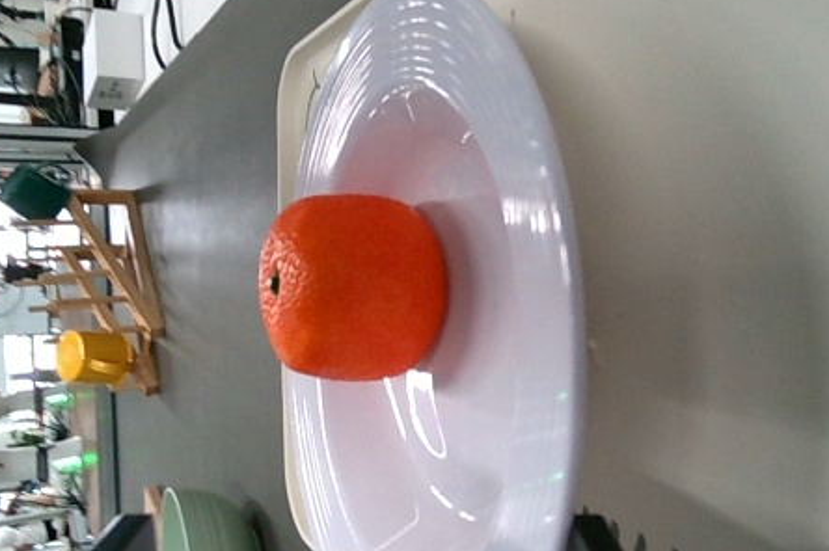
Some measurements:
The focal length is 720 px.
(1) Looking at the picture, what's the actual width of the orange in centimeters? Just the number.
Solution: 6.5
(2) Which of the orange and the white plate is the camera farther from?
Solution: white plate
